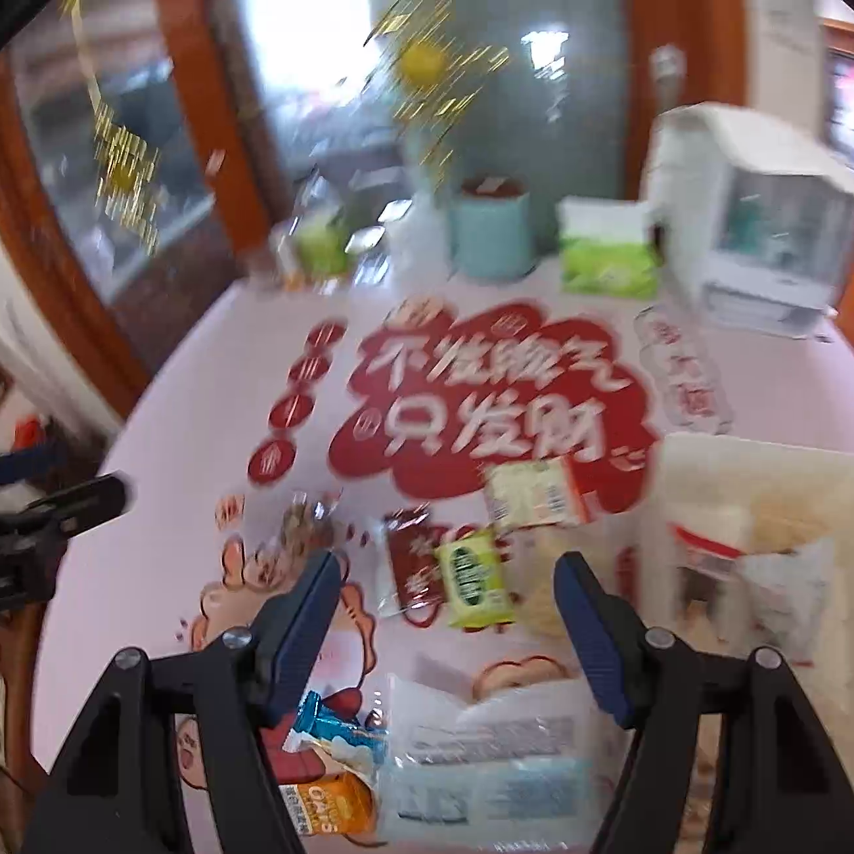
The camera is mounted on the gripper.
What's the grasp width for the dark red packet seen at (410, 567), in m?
0.033 m
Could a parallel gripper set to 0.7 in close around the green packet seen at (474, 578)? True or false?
false
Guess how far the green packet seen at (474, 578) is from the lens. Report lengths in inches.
10.7 in
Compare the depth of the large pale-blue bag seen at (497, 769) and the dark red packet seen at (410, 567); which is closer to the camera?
the large pale-blue bag
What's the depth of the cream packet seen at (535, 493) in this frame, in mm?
309 mm
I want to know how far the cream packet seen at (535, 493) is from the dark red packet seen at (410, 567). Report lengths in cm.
11.2 cm
